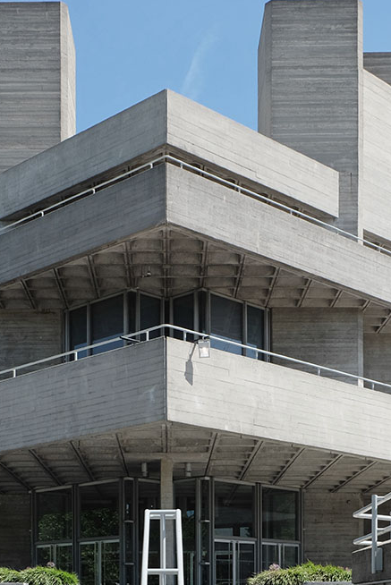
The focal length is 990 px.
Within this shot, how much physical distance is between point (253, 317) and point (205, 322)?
1.86 meters

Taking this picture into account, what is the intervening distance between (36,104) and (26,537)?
12349 mm

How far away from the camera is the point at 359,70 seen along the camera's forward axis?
29.4 m

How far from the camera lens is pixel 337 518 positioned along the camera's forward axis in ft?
91.3

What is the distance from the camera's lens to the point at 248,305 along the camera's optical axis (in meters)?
26.4

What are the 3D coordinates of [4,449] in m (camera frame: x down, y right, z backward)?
(3.63, -4.42, -22.64)

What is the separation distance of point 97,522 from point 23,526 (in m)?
3.39

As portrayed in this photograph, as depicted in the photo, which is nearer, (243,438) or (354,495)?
(243,438)

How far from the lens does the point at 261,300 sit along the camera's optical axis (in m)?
26.5

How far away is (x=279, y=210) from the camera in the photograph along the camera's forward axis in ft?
79.6

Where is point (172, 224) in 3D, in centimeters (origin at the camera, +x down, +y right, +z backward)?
(-146, -51, -2166)

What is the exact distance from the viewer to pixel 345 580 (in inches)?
676

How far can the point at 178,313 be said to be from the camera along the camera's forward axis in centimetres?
2562

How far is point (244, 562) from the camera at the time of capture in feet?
81.7

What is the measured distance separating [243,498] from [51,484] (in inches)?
208

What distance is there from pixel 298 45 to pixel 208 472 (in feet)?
42.2

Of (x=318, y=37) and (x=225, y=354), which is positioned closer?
(x=225, y=354)

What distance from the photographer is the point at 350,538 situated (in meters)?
27.3

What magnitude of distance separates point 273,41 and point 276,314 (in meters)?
8.18

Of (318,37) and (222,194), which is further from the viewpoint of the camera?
(318,37)

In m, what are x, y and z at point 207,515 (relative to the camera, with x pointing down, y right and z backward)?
(5.65, 0.30, -24.79)
